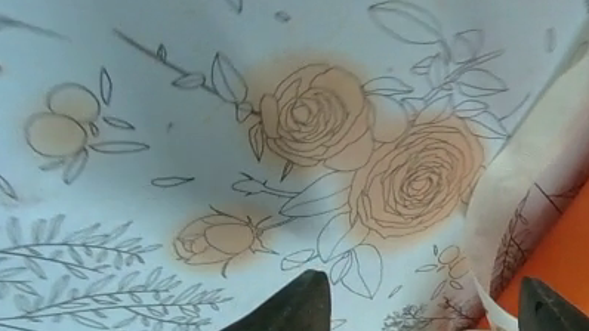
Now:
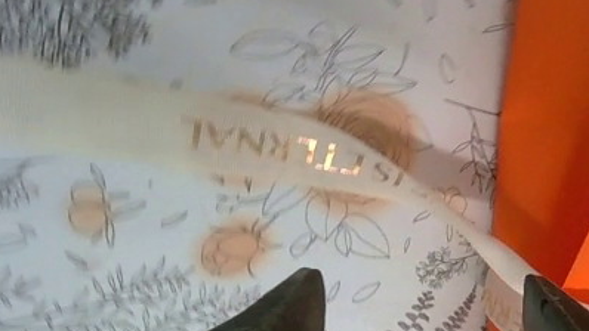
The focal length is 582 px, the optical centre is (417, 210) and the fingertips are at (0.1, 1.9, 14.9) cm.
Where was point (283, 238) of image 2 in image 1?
[283, 246]
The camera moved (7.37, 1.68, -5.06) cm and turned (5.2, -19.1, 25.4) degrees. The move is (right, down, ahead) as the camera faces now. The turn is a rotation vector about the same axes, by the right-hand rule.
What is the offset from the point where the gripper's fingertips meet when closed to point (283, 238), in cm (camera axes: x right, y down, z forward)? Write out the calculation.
Match in image 1: (283, 246)
Lens distortion: small
Corrected for the turn = (283, 246) rotated by (-5.2, 19.1, -25.4) degrees = (513, 309)
Parallax in x = 513 - 283 = 230 px
Pixels from centre = 513 - 417 = 96 px
Depth = (focal length * move right - pixels from centre * move ahead) / parallax = (582 * 7.37 - 96 * (-5.06)) / 230 = (4289.34 - (-485.76)) / 230 = 4775.1 / 230 = 20.8 cm
Right of the camera = (x - centre x) * depth / focal length = (283 - 417) * 20.8 / 582 = -4.8 cm
Down from the camera = (y - centre y) * depth / focal length = (238 - 210) * 20.8 / 582 = 1.0 cm
Offset = (right, down, depth) - fingertips = (-4.8, 1.0, 20.8) - (0.1, 1.9, 14.9) = (-4.9, -0.9, 5.9) cm
Between the fingers? no
